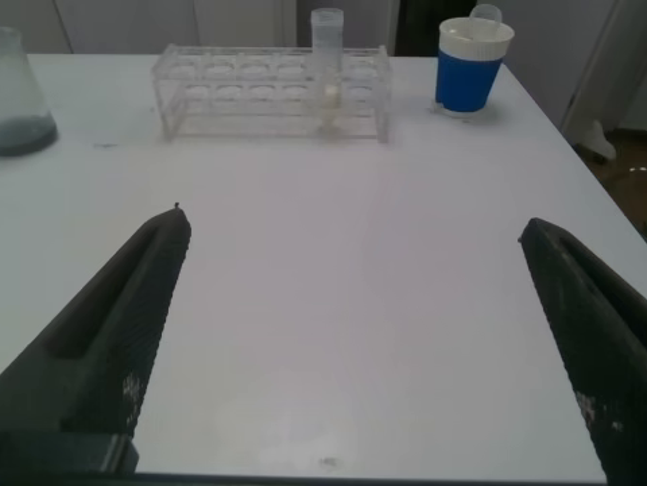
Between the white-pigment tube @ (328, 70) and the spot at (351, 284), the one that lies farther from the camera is the white-pigment tube @ (328, 70).
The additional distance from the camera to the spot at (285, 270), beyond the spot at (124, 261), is 233 mm.
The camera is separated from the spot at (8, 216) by 374 mm.
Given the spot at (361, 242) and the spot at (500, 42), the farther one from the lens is the spot at (500, 42).
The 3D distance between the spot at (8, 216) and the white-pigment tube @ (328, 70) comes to 324 mm.
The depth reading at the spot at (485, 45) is 451 mm.
